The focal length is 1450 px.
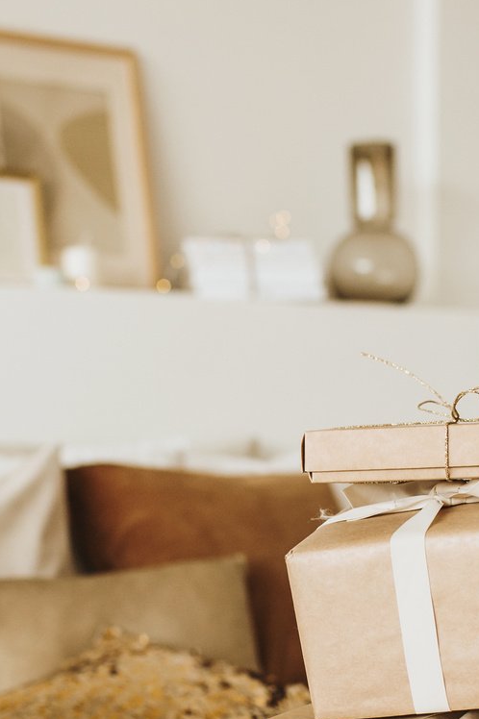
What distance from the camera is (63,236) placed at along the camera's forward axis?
2854 mm

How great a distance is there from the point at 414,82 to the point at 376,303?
68cm

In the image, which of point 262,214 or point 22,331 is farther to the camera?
point 262,214

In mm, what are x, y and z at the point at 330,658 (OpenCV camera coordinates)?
(59, 197, 942)

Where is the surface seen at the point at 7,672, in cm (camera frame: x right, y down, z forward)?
(-27, 36, 167)

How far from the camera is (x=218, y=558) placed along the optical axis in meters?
1.94

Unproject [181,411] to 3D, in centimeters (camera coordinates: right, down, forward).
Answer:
(-11, 10, 277)

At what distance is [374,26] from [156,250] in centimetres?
83

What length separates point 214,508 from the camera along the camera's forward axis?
2074 millimetres

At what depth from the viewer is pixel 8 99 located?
9.34 feet

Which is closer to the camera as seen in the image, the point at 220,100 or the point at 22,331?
the point at 22,331

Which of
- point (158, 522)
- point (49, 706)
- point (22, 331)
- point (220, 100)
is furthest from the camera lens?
point (220, 100)

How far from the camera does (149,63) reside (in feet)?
10.1

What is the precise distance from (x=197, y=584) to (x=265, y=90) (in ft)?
5.46

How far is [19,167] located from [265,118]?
63cm

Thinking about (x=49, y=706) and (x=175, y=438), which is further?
(x=175, y=438)

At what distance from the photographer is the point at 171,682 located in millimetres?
1583

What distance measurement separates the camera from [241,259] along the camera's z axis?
2.91 meters

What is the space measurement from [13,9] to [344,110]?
81 centimetres

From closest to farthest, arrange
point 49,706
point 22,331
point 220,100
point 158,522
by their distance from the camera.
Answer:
point 49,706, point 158,522, point 22,331, point 220,100

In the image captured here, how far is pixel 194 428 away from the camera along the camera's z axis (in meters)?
2.78

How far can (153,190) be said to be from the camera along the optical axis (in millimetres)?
3061

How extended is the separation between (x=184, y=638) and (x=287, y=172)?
1689 mm
